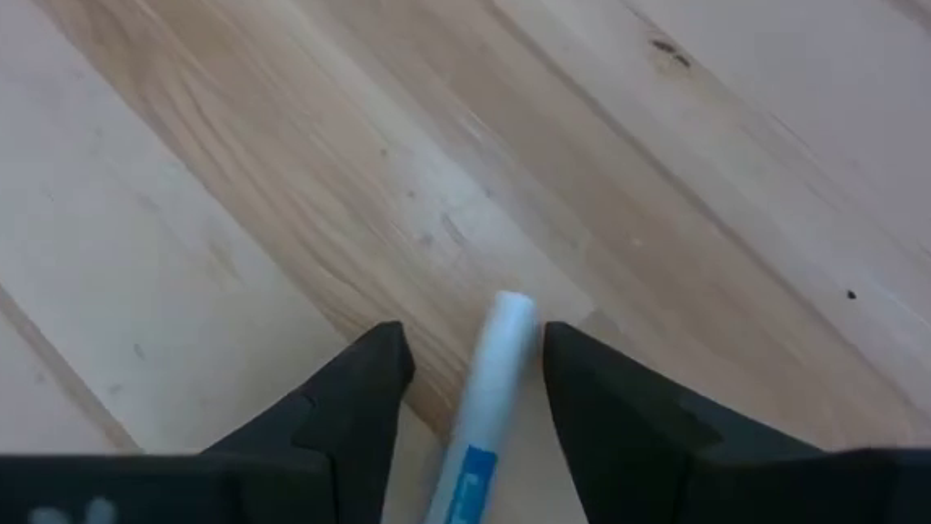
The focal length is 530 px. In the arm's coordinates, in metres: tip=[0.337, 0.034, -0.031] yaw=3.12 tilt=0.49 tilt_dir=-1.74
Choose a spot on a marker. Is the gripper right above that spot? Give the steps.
Marker: pixel (487, 378)
Going straight down, the gripper lands at: (468, 338)
Gap right in the image ≈ 0.001 m
Gap up in the image ≈ -0.006 m
Image right, in the arm's axes = (cos(yaw), sin(yaw)) = (cos(3.12), sin(3.12)) = (-1.000, 0.022)
Image up, in the arm's axes = (-sin(yaw), cos(yaw)) = (-0.022, -1.000)
Move = gap right * image right + gap up * image up = 0.001 * (-1.000, 0.022) + (-0.006) * (-0.022, -1.000) = (-0.001, 0.006) m
Target = tip + move = (0.337, 0.034) + (-0.001, 0.006) = (0.336, 0.040) m
Length of the move = sqrt((-0.001)^2 + 0.006^2) = 0.006 m
Lined up (within 0.02 m)? 0.006 < 0.02, so yes
